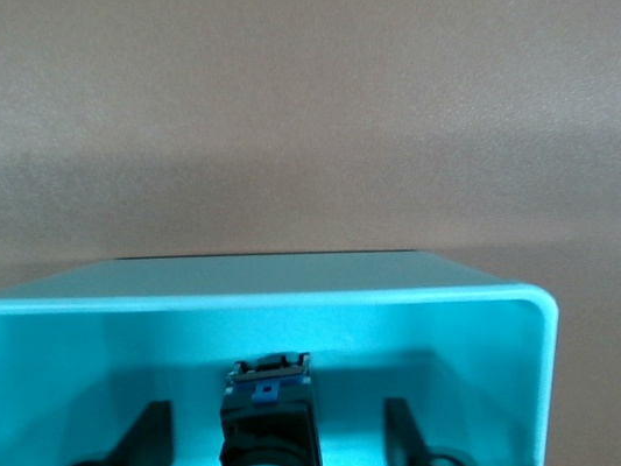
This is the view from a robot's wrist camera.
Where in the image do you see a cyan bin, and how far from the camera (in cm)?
(47, 347), 13.8 centimeters

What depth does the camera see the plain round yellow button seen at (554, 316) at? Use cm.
I can't answer that: there isn't a plain round yellow button in the photo.

